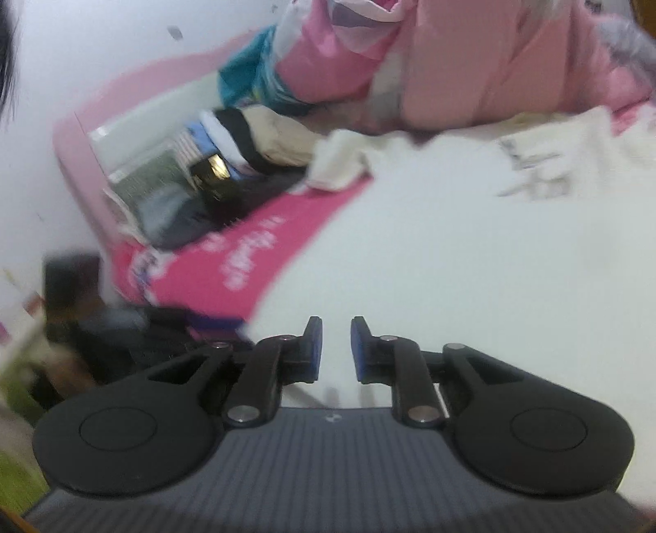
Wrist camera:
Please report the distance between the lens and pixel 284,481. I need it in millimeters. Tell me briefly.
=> The distance between the lens and pixel 284,481 is 42 millimeters.
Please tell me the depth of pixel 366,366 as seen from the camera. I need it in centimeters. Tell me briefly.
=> In camera coordinates, pixel 366,366 has a depth of 9.5 centimeters.
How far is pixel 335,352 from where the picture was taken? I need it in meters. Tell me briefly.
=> In camera coordinates, pixel 335,352 has a depth of 0.261 meters.
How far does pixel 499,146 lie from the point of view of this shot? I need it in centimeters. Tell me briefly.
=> Pixel 499,146 appears at a camera distance of 43.5 centimeters.
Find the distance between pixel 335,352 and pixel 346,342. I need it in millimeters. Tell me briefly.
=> Measured in 3D, the distance from pixel 335,352 to pixel 346,342 is 14 millimeters.
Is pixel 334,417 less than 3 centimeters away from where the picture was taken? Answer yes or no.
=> No.
